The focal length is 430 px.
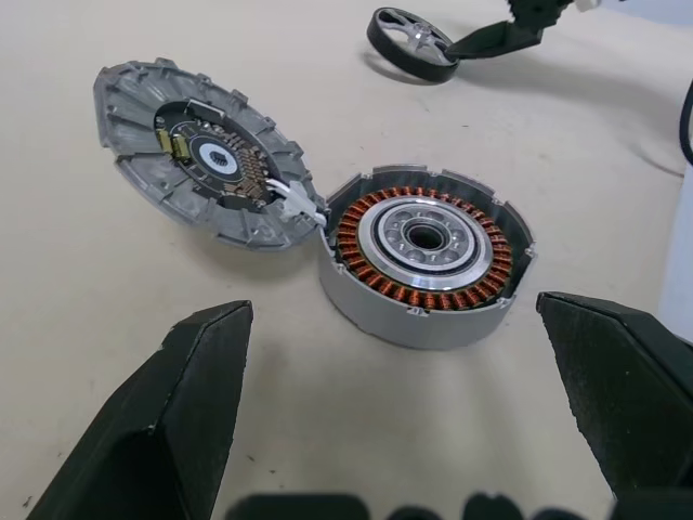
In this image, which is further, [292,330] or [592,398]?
[292,330]

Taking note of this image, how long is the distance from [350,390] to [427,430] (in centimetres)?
2.8

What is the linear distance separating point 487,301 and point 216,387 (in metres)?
0.104

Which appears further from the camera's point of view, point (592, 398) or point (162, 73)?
point (162, 73)

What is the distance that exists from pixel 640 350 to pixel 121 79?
0.494ft

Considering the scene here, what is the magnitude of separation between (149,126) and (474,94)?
25.1 cm

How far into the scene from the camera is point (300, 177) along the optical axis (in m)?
0.169

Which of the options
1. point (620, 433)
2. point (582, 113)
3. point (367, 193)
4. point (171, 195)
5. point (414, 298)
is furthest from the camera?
point (582, 113)

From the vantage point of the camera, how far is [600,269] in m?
0.200

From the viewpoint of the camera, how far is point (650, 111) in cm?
32.9

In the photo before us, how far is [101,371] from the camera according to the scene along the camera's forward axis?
138 millimetres

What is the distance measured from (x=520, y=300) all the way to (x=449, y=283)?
0.165 feet

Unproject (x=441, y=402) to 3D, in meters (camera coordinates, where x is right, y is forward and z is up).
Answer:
(0.032, 0.145, -0.047)

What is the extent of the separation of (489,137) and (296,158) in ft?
0.502

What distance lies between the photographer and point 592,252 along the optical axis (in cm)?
20.7

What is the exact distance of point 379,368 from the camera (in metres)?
0.151

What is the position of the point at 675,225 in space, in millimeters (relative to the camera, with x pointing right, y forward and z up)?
(178, 230, 20)

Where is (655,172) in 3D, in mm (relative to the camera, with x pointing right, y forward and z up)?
(194, 267, 57)

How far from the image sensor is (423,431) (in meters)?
0.138

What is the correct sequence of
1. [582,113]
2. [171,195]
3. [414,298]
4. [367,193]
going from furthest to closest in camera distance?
[582,113] → [367,193] → [414,298] → [171,195]

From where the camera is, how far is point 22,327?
145 millimetres

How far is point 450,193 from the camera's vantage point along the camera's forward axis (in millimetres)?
195

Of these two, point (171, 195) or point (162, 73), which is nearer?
point (171, 195)
